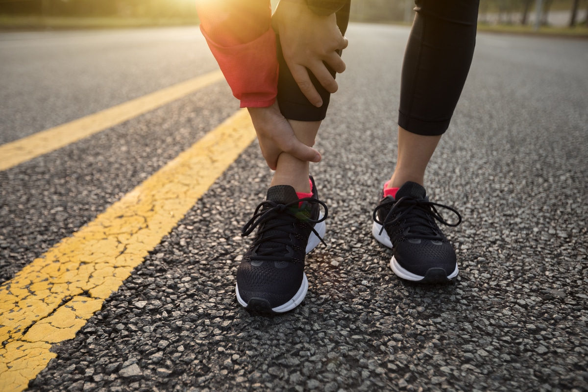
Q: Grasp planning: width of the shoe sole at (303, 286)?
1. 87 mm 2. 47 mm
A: 1
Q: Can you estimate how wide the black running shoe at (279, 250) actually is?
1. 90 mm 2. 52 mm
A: 1
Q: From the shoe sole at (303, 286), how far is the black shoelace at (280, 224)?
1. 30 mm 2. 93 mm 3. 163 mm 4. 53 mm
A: 2
